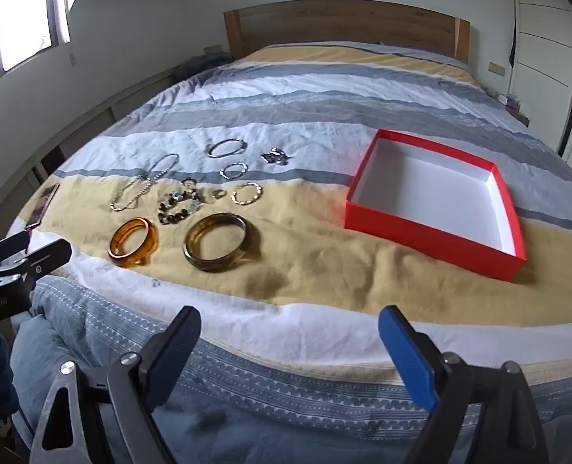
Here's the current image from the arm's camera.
the surface at (186, 102) vs the surface at (319, 261) nearer ... The surface at (319, 261).
open red box in frame ... Yes.
